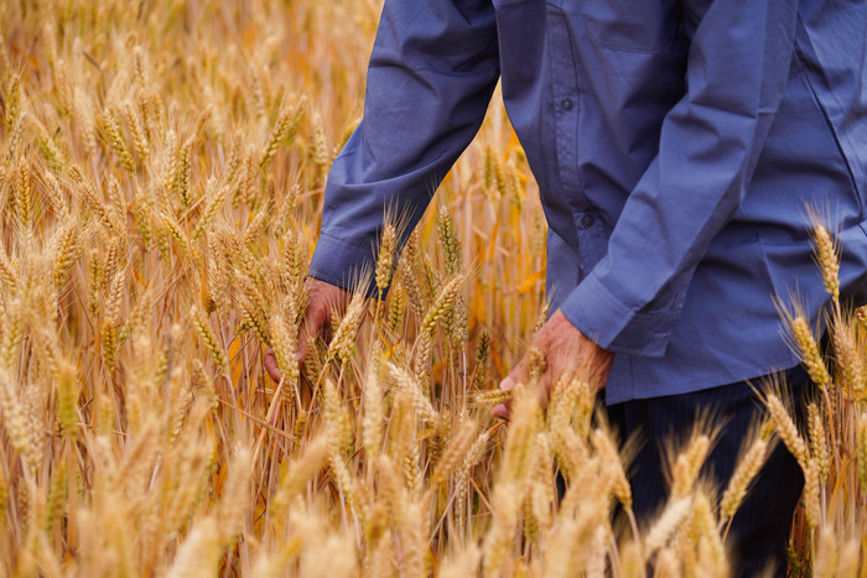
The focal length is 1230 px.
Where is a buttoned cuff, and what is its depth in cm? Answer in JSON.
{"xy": [619, 321], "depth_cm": 130.1}
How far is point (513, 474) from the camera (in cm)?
112.6
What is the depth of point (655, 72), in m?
1.308
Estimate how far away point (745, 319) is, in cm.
135.6
